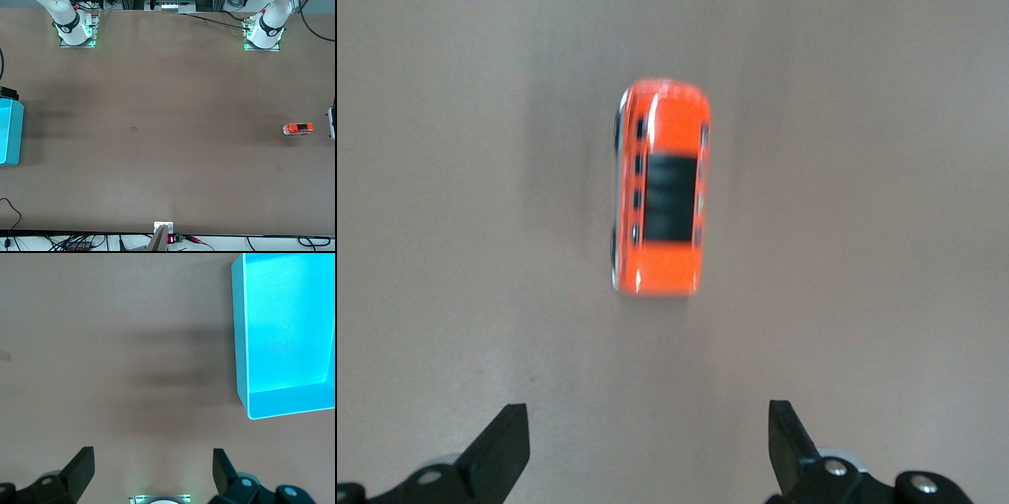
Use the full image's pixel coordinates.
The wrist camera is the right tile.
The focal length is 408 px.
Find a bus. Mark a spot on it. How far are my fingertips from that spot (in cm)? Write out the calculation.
Where the fingertips would meet: pixel (650, 410), depth ≈ 16.4 cm
Bus: pixel (661, 190), depth ≈ 22.0 cm
Ahead = object depth - fingertip depth = 22.0 - 16.4 = 5.6 cm
Right of the fingertips ≈ 0.2 cm
Down from the fingertips ≈ -9.8 cm
Straight-line distance = sqrt(ahead^2 + right^2 + down^2) = sqrt(5.6^2 + 0.2^2 + (-9.8)^2) = 11.3 cm
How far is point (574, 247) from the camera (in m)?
0.257
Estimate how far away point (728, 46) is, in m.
0.260
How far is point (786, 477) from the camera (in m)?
0.123
